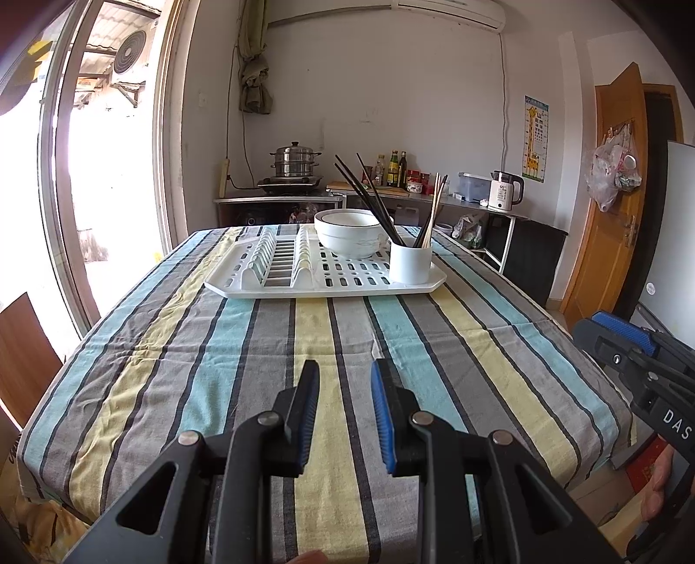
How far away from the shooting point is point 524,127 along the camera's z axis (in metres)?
1.338

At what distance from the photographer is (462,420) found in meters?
0.206

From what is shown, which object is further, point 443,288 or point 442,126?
point 442,126

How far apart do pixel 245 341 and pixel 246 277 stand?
11.6cm

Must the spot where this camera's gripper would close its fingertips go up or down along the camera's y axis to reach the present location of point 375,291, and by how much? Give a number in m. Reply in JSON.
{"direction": "up", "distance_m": 0.044}

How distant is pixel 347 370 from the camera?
261 mm

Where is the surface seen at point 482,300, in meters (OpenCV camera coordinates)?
(0.233, 0.002, 0.405)

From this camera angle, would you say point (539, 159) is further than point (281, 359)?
Yes

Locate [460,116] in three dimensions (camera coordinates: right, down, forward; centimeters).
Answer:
(80.6, -126.0, 139.7)

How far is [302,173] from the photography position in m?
1.421

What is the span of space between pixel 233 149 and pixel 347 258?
140.1cm

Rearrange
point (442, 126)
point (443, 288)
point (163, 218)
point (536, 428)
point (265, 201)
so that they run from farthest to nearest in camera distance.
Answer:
1. point (442, 126)
2. point (265, 201)
3. point (163, 218)
4. point (443, 288)
5. point (536, 428)

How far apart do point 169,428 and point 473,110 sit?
7.008ft

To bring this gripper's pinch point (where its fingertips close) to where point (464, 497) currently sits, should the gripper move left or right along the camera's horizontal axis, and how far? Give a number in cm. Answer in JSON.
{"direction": "right", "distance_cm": 2.9}

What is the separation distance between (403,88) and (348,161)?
67.7 centimetres

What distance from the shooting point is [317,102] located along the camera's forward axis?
4.756ft

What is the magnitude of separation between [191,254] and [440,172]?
65.47 inches

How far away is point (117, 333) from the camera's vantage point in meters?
0.271

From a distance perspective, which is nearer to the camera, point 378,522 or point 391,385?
point 391,385

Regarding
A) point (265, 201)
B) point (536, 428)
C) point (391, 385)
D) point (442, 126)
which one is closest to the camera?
point (391, 385)

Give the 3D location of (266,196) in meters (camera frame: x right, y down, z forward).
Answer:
(-0.416, -0.557, 1.341)

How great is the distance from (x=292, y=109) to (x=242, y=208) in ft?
2.593

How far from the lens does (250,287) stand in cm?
37.4

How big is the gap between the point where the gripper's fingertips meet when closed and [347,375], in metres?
0.131

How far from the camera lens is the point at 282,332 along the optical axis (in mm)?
309

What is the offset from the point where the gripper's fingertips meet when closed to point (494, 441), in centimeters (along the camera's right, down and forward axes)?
(4.5, 0.8, -6.8)

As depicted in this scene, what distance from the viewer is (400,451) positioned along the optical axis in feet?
0.223
